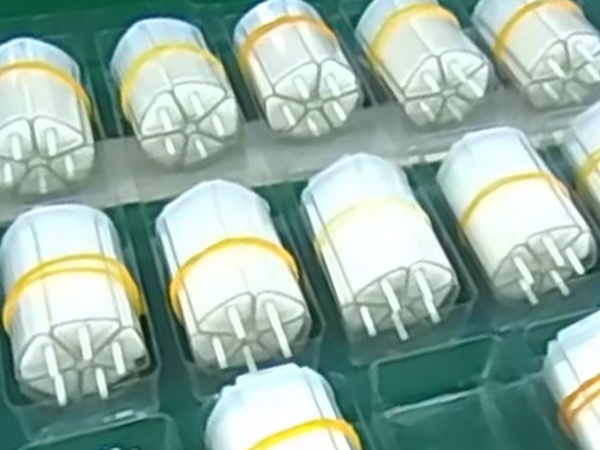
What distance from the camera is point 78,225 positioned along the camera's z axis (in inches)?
13.74

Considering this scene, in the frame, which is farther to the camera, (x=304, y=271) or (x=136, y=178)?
(x=136, y=178)

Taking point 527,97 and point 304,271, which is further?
point 527,97

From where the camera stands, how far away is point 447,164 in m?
0.383

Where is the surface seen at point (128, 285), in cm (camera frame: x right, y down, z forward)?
(-5.4, 1.9, 34.0)

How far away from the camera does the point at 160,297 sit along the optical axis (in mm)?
342

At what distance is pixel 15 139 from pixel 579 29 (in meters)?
0.221

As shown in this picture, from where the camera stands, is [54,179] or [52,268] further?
[54,179]

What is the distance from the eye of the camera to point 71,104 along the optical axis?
15.85 inches

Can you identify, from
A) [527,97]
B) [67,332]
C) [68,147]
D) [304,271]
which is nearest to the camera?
[67,332]

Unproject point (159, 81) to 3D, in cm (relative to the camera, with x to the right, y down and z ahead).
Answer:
(-5.1, -5.3, 39.8)

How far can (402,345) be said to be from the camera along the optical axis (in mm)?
349

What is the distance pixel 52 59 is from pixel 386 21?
13.3 centimetres

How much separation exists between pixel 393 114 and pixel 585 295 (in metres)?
0.112

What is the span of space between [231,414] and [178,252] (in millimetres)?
71

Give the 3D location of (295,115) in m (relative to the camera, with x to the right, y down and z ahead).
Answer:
(-0.002, -0.042, 0.414)

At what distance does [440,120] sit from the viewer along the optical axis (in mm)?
423

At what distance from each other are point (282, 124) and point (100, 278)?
0.113 metres

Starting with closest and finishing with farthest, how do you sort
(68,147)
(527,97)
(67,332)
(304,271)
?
(67,332) → (304,271) → (68,147) → (527,97)

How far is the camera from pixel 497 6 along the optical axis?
1.475 feet

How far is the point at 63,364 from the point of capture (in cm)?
32.1

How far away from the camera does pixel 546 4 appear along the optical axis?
0.436m
